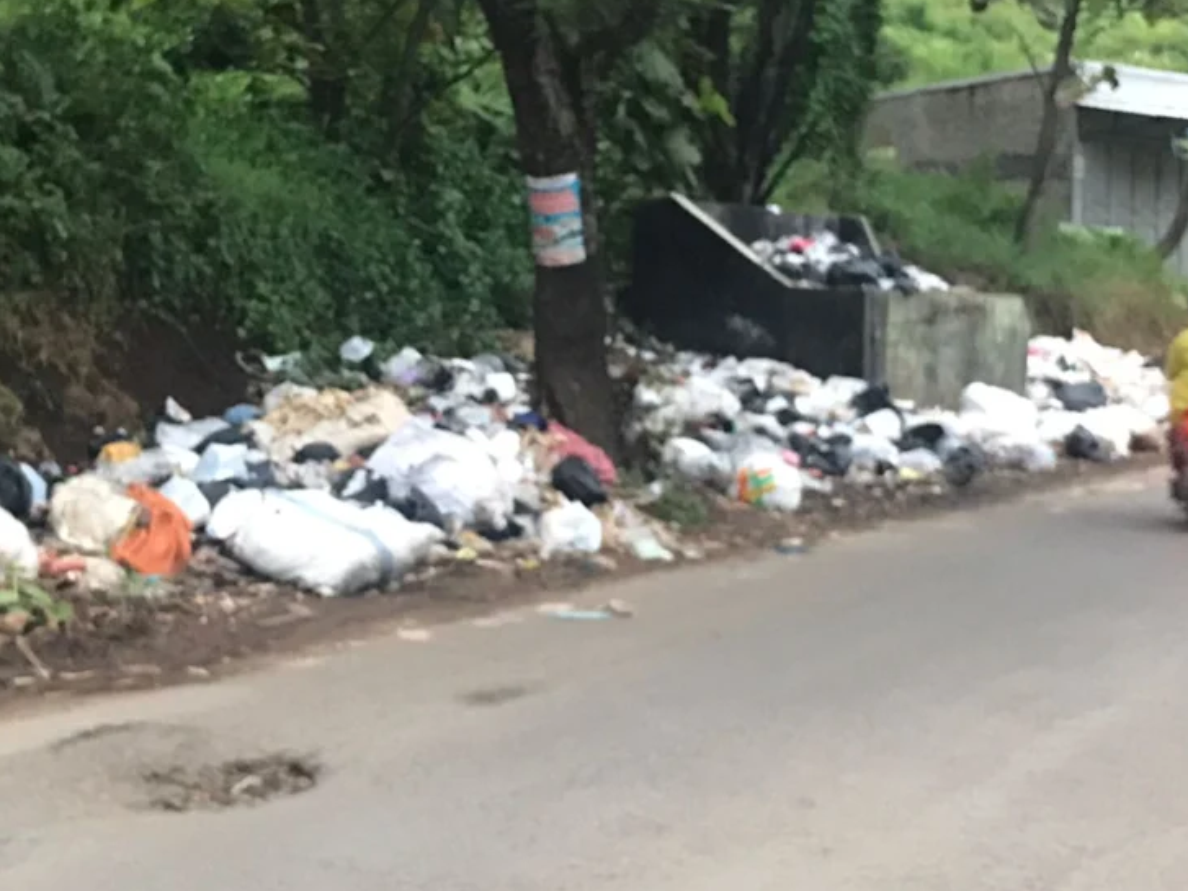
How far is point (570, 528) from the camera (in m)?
9.16
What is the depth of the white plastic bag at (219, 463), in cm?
916.0
